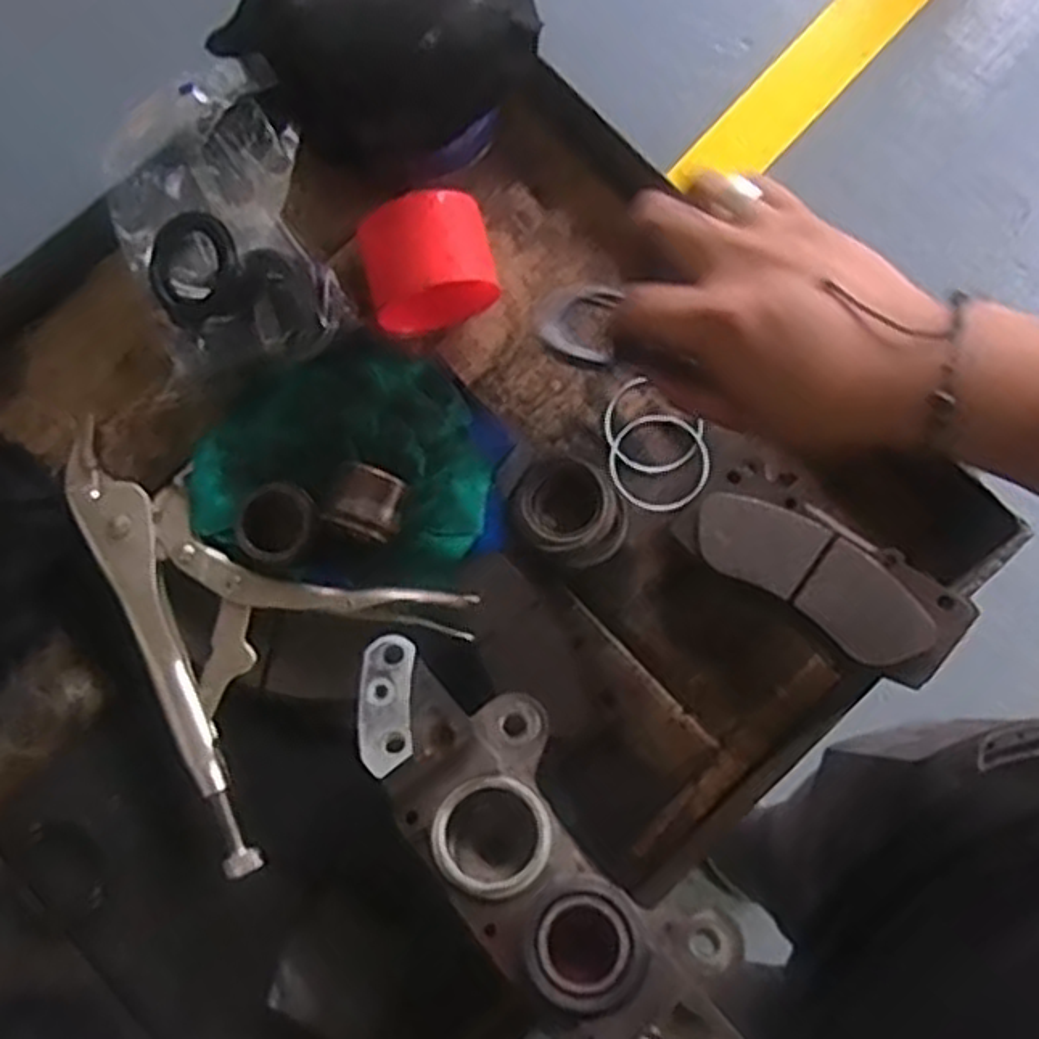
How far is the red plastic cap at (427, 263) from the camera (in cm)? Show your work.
Edge pixels: (409, 192), (444, 332)
True size ≈ 7.5 cm
Size in the image = √((444 − 409)² + (332 − 192)²) = 144 px
Focal length ≈ 960 px
Depth = focal length × true size ÷ size in the image = 960 × 7.5 ÷ 144 = 50.0 cm
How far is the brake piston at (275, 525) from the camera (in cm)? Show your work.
Edge pixels: (277, 481), (276, 568)
True size ≈ 4.3 cm
Size in the image = √((277 − 276)² + (568 − 481)²) = 87 px
Depth = focal length × true size ÷ size in the image = 960 × 4.3 ÷ 87 = 47.4 cm
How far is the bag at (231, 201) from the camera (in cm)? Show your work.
Edge pixels: (197, 70), (288, 361)
True size ≈ 15.4 cm
Size in the image = √((288 − 197)² + (361 − 70)²) = 305 px
Depth = focal length × true size ÷ size in the image = 960 × 15.4 ÷ 305 = 48.5 cm
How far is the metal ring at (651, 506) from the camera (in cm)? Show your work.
Edge pixels: (607, 464), (712, 464)
True size ≈ 5.6 cm
Size in the image = 712 − 607 = 105 px
Depth = focal length × true size ÷ size in the image = 960 × 5.6 ÷ 105 = 51.2 cm
